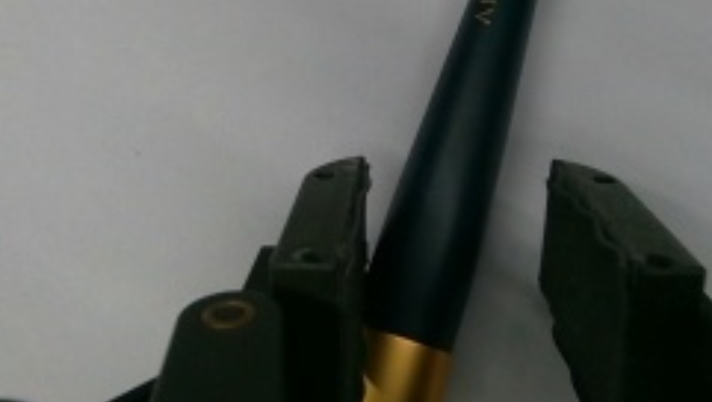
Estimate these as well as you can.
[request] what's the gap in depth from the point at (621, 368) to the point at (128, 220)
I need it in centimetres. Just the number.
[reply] 5.5
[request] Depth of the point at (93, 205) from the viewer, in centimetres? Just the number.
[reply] 12.6
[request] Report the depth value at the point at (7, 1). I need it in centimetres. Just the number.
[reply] 13.7
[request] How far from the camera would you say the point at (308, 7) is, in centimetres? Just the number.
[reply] 12.9
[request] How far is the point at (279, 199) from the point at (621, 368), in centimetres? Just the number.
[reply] 7.1
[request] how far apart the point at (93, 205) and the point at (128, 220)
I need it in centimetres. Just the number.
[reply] 0.8
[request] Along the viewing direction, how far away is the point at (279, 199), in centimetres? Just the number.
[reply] 12.2
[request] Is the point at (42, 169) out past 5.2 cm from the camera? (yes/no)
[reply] yes
